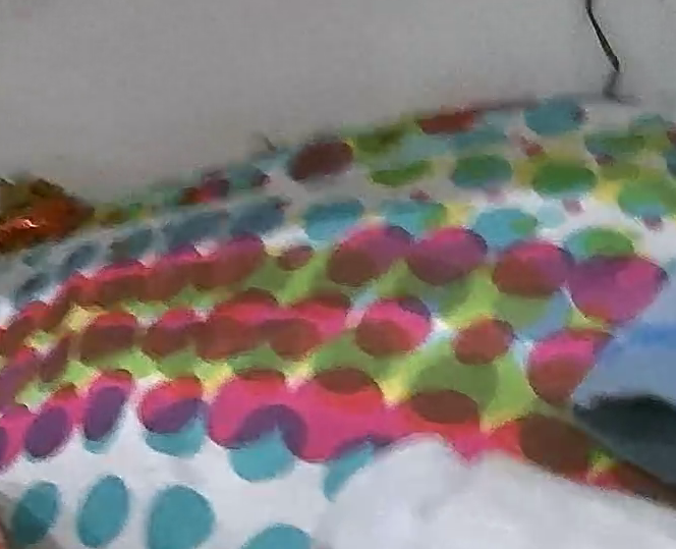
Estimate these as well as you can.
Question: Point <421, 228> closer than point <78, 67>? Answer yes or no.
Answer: yes

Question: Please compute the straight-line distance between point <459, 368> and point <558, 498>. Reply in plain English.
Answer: Going straight from point <459, 368> to point <558, 498> covers 8.1 centimetres.

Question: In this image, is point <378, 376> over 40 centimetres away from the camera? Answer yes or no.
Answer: no

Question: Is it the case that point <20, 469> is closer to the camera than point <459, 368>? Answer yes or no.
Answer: no

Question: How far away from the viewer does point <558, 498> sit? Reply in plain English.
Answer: The camera sees point <558, 498> at a depth of 9.4 centimetres.

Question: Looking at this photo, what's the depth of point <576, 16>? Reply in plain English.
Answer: The image puts point <576, 16> at a depth of 24.0 centimetres.

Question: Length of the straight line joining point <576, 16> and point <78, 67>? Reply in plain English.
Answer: In the real scene, point <576, 16> and point <78, 67> are separated by 23.5 centimetres, point to point.

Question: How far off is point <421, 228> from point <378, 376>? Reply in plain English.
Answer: The straight-line distance between point <378, 376> and point <421, 228> is 6.6 centimetres.

